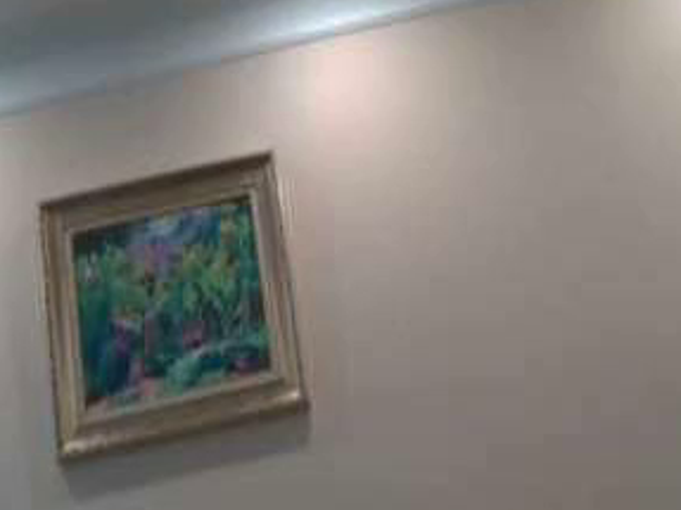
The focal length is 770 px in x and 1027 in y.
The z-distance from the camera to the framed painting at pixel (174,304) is 2.41 m.
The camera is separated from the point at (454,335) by 2.46 m.
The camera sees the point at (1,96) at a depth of 2.56 m.
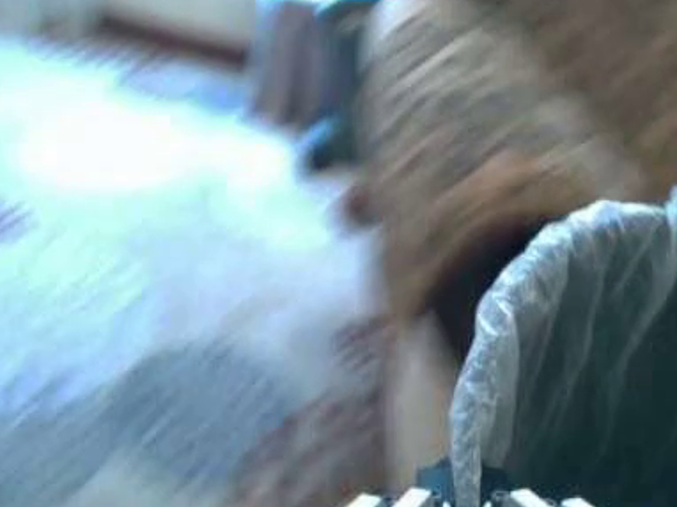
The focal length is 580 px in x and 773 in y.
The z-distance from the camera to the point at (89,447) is 0.84 m.
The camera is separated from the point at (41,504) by 0.81 m.
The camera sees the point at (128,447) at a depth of 0.84 m.
